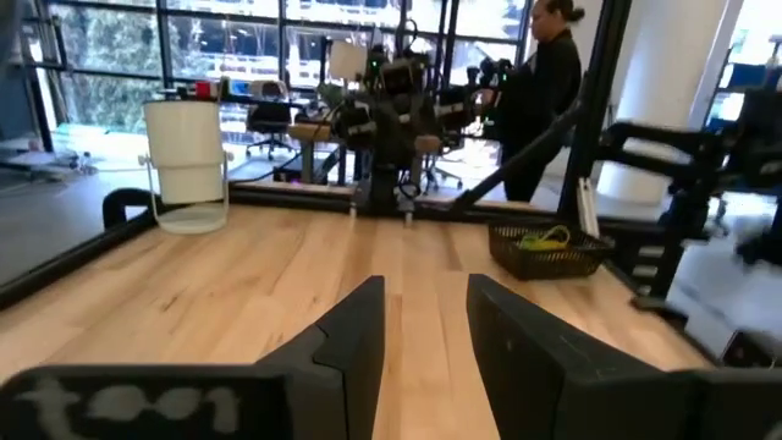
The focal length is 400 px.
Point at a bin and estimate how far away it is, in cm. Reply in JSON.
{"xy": [549, 252], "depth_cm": 54.7}
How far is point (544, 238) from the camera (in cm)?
64.2
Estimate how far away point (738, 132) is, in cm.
69.2
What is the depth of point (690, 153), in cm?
73.4
